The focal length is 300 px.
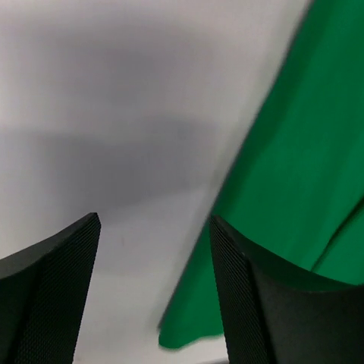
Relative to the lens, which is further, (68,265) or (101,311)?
(101,311)

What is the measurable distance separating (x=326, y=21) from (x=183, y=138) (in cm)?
9.8

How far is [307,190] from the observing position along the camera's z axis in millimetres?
224

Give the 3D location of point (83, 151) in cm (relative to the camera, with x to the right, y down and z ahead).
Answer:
(-5.0, -1.5, 14.7)

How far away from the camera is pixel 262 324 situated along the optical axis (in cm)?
7.0

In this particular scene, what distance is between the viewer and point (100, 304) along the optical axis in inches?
8.13

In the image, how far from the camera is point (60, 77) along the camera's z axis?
0.127m

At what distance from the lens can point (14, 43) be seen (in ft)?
0.375

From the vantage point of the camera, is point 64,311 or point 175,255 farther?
point 175,255

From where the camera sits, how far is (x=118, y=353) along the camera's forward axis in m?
0.243

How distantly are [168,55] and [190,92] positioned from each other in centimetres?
2.1

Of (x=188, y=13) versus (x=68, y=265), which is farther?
(x=188, y=13)

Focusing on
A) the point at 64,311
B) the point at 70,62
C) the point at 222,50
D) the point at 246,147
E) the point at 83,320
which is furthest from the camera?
the point at 83,320

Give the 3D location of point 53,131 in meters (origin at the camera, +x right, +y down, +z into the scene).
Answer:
(-0.061, -0.024, 0.137)

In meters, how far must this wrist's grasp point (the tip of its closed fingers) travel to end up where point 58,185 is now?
0.052

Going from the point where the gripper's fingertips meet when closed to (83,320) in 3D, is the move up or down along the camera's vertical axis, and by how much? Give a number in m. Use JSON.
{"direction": "down", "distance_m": 0.081}

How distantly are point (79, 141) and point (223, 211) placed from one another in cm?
10.7

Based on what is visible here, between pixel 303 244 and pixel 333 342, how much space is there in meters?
0.227

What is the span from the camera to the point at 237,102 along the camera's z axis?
0.166 m

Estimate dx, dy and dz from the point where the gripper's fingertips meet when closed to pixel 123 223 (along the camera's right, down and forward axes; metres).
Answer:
(-0.021, 0.006, 0.030)

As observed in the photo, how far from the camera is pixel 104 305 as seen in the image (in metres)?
0.209

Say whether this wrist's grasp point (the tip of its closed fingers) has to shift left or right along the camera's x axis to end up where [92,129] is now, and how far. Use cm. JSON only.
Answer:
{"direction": "left", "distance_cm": 2.9}

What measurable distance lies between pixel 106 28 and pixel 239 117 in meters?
0.085

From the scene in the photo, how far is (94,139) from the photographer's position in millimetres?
146

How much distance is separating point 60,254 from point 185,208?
0.347 ft

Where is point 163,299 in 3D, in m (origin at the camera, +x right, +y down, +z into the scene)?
(-0.015, 0.092, 0.230)

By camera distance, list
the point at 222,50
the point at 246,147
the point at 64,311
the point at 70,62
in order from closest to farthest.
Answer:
the point at 64,311, the point at 70,62, the point at 222,50, the point at 246,147
